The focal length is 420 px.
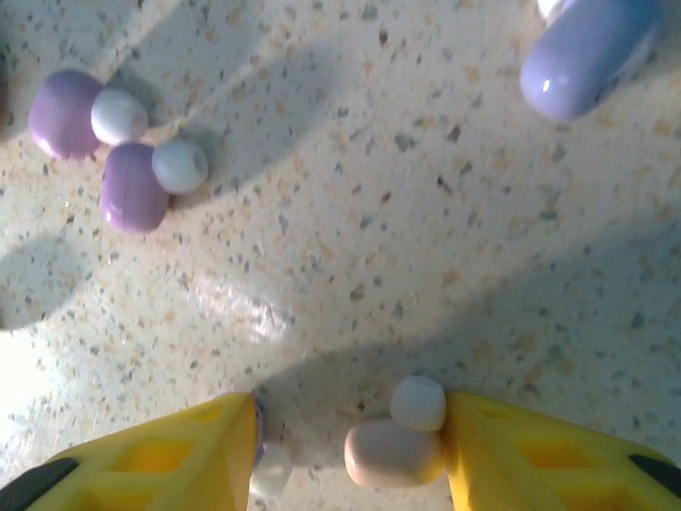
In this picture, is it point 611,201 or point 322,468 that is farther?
point 322,468

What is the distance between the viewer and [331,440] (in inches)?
4.05

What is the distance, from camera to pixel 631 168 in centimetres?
7.5

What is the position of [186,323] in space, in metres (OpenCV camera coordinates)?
(-0.041, 0.017, 0.109)

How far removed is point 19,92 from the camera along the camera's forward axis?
0.368 feet

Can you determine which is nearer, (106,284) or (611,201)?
(611,201)

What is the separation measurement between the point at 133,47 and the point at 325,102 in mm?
51

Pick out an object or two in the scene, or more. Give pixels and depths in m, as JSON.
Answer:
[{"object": "pale earbud", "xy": [388, 456], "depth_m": 0.093}]

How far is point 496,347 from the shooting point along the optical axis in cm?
8.8

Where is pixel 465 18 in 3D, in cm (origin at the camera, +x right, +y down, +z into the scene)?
(2.4, -4.6, 7.9)

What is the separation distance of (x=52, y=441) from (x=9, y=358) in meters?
0.030

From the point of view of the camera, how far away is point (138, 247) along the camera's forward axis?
0.360ft

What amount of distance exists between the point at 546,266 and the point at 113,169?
9.3cm

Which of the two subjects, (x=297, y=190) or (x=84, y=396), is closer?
(x=297, y=190)

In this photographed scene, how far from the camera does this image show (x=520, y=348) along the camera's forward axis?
0.283 ft

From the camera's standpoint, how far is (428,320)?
0.091 metres

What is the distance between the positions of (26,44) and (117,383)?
9.5 centimetres

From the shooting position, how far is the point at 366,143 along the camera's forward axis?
8.8cm
